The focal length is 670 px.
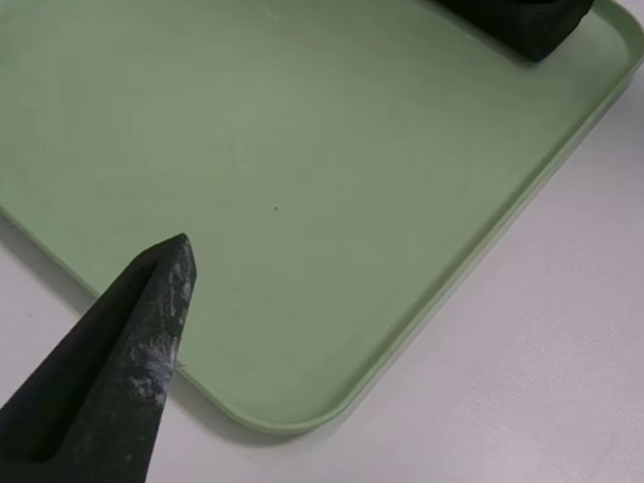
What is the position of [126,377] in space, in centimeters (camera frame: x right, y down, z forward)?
(-2.6, 1.9, 9.2)

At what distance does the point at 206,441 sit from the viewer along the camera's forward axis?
0.26 meters

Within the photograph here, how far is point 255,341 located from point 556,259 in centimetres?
16.1

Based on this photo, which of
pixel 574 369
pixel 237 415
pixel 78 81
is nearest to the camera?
pixel 237 415

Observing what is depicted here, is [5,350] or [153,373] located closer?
[153,373]

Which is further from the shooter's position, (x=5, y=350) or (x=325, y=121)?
(x=325, y=121)

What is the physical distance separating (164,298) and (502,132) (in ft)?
0.98

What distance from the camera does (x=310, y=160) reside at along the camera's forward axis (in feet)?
1.10

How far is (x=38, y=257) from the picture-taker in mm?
285

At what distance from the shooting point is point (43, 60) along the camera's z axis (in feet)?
1.11

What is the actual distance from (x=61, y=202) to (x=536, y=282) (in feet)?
0.73

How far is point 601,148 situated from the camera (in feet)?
1.26

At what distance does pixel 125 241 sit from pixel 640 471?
24.8 cm

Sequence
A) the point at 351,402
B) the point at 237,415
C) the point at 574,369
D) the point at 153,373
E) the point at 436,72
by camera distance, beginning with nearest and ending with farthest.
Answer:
the point at 153,373 → the point at 237,415 → the point at 351,402 → the point at 574,369 → the point at 436,72

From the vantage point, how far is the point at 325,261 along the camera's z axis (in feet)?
1.00

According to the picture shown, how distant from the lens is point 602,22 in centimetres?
44.5

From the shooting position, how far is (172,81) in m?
0.35

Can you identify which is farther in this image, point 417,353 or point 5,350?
point 417,353

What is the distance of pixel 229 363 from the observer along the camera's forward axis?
272 millimetres

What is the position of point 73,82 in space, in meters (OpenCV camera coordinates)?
(-0.117, -0.075, 0.334)

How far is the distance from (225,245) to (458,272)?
0.11 m

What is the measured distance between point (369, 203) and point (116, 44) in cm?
15.1

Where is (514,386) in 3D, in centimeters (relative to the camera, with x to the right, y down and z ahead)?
(8.7, 6.6, 29.0)
